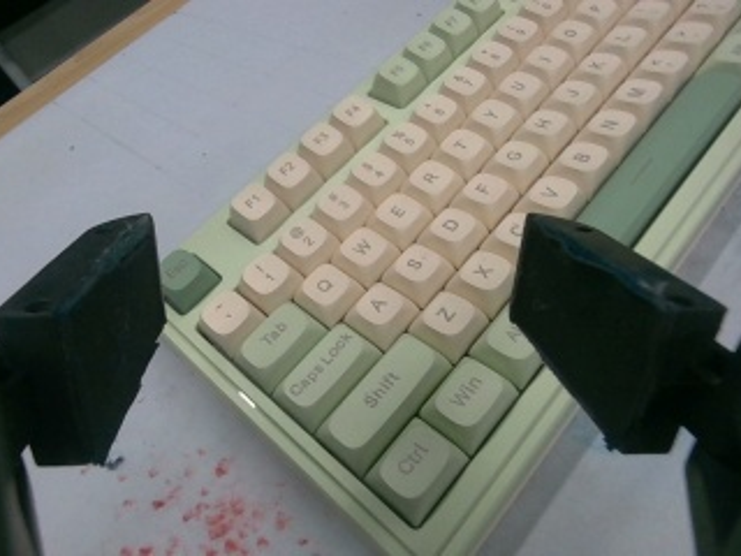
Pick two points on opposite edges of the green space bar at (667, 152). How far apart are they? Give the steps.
True size ≈ 1.7 cm
Opposite edges: (644, 135), (689, 168)
Apparent size = √((689 − 644)² + (168 − 135)²) = 56 px
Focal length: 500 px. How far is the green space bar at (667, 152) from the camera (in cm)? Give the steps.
Distance from the camera = focal length × true size ÷ apparent size = 500 × 1.7 ÷ 56 = 15.2 cm
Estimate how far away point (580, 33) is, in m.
0.20
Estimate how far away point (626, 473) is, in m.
0.14
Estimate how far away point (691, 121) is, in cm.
16.8
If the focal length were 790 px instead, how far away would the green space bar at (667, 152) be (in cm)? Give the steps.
Distance from the camera = focal length × true size ÷ apparent size = 790 × 1.7 ÷ 56 = 24.0 cm
